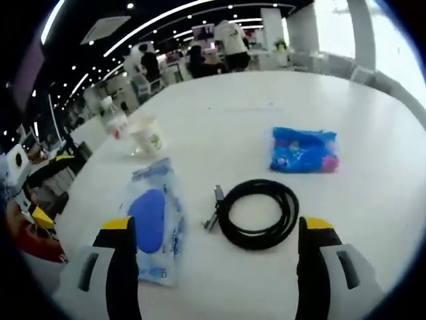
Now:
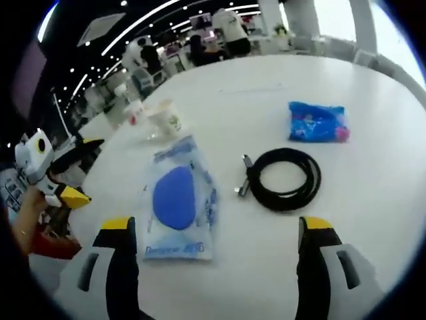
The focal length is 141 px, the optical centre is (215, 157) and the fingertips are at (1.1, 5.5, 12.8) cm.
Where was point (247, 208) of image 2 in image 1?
[214, 242]
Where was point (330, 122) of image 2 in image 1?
[318, 149]
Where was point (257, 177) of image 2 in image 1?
[226, 211]
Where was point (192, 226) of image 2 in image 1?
[158, 251]
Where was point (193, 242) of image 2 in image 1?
[158, 267]
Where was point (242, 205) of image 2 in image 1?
[209, 238]
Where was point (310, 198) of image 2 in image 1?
[283, 237]
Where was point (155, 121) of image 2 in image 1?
[137, 138]
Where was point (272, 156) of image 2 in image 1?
[247, 188]
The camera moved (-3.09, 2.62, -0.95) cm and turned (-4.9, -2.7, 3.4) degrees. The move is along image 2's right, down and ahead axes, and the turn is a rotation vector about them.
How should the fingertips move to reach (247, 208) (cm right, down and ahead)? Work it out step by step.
In image 1: (214, 242)
Lens distortion: too large to triangulate
Depth ≈ 17.4 cm
Right of the camera ≈ 4.2 cm
Down from the camera ≈ 6.7 cm
From the fingertips = (right, down, depth) - fingertips = (4.2, 6.7, 17.4) - (1.1, 5.5, 12.8) = (3.1, 1.2, 4.6) cm
Would closing now pinch that exact spot? no
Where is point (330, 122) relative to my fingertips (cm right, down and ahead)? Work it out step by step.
In image 1: (318, 149)
Lens distortion: too large to triangulate
Depth ≈ 19.4 cm
Right of the camera ≈ 21.5 cm
Down from the camera ≈ -6.6 cm
From the fingertips = (right, down, depth) - fingertips = (21.5, -6.6, 19.4) - (1.1, 5.5, 12.8) = (20.4, -12.1, 6.6) cm
Would closing now pinch that exact spot? no
